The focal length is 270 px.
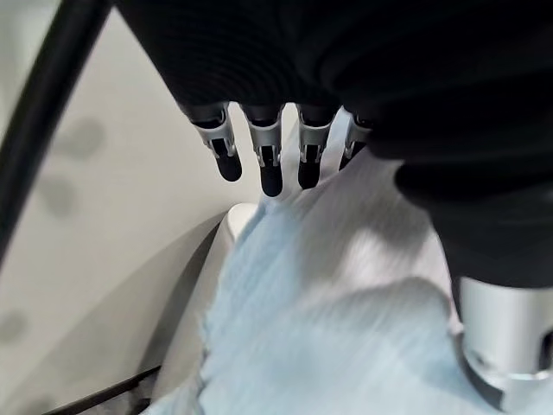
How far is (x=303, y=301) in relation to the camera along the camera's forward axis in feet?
0.395

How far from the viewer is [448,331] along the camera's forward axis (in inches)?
3.95

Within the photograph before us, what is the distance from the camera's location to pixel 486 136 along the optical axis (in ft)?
0.163

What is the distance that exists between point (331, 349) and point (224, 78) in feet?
0.342

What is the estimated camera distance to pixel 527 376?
76mm

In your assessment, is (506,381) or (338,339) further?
(338,339)

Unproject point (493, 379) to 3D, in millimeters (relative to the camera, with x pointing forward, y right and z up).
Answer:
(80, 63, -47)

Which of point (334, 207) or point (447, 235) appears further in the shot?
point (334, 207)

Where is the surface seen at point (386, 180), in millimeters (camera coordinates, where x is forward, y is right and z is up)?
(116, 44, 18)

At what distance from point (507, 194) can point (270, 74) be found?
0.060 metres

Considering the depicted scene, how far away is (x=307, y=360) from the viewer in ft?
0.370

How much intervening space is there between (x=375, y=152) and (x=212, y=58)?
0.047m

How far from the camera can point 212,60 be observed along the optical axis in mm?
68

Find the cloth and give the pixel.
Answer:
[346,295]

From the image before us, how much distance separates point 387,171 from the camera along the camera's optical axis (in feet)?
0.380

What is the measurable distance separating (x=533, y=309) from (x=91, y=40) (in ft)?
0.562

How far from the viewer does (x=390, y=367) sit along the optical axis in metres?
0.101
